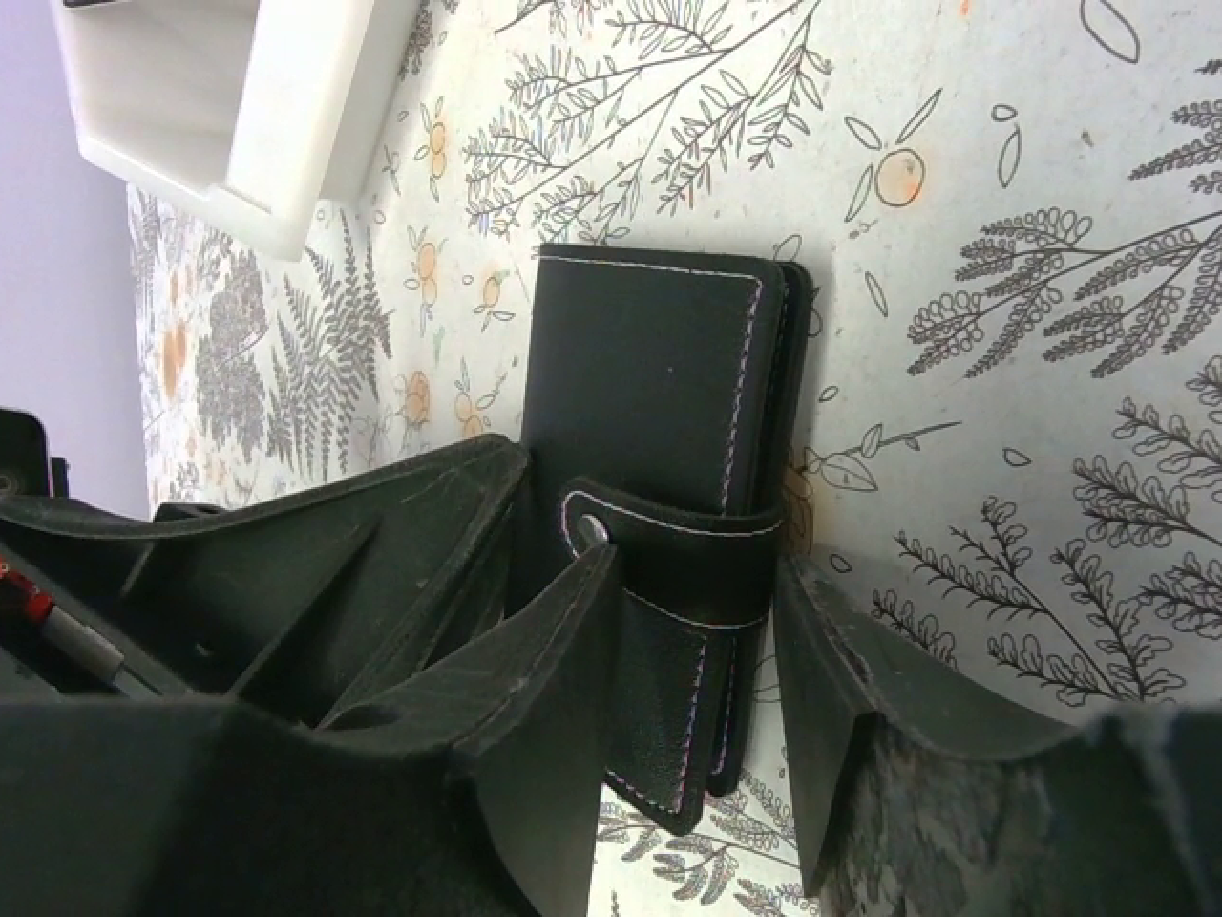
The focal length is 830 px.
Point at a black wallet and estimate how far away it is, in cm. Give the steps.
Location: (667, 333)
Opposite edges: (615, 790), (677, 253)
Apparent size = sqrt((677 - 615)^2 + (790 - 253)^2) = 541 px
True size ≈ 10.8 cm
Depth = focal length * true size / apparent size = 830 * 10.8 / 541 = 16.6 cm
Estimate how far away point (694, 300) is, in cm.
15.1
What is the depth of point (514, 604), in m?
0.199
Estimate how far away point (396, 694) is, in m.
0.082
